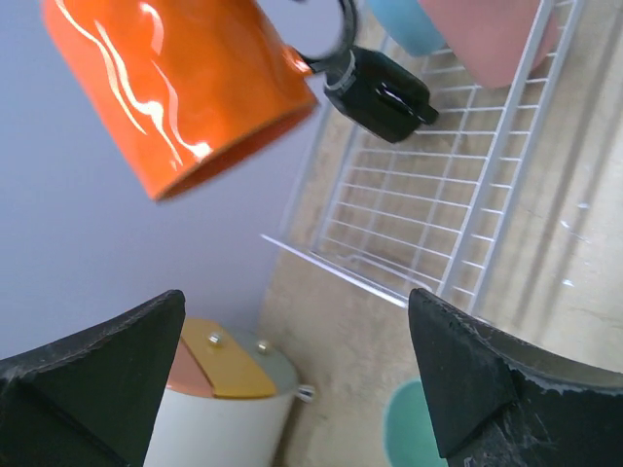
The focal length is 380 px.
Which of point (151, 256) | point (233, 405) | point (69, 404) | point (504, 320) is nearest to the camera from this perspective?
point (69, 404)

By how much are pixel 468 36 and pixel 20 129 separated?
0.532 m

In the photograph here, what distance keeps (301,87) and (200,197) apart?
0.493 metres

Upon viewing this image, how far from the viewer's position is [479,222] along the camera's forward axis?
0.412m

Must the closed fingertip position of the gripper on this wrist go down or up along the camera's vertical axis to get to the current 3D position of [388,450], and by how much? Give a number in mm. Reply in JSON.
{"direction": "down", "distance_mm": 178}

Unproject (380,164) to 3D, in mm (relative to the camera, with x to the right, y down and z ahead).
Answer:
(94, -106, 558)

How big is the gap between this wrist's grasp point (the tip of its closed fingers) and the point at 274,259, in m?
0.569

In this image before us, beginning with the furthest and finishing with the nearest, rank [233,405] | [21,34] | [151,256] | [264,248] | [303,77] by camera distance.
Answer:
1. [264,248]
2. [151,256]
3. [21,34]
4. [233,405]
5. [303,77]

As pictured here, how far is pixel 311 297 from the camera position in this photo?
0.598m

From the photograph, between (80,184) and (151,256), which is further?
(151,256)

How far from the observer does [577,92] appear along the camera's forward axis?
36.8cm

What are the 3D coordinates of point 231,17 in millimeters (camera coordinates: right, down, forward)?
(-32, -83, 141)

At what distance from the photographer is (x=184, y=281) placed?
62.8 centimetres

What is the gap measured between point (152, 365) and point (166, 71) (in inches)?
4.03

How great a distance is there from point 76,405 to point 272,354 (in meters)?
0.502

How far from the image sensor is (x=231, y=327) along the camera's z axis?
623 millimetres

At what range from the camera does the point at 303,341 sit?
1.924ft

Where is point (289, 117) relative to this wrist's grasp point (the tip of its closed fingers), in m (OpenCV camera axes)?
(-0.004, -0.078, 0.021)

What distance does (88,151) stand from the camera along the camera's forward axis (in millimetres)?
520

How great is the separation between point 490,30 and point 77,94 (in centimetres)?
50.4

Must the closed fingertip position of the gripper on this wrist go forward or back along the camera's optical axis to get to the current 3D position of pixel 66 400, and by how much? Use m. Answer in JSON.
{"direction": "back", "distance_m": 0.070}

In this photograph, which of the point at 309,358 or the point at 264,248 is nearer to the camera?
the point at 309,358

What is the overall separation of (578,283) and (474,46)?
0.766ft

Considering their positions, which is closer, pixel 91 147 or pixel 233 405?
pixel 233 405

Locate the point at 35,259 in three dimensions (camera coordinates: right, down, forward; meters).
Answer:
(-0.380, 0.030, 0.506)

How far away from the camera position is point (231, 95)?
0.465 feet

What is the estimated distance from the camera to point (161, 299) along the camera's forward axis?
13.2 centimetres
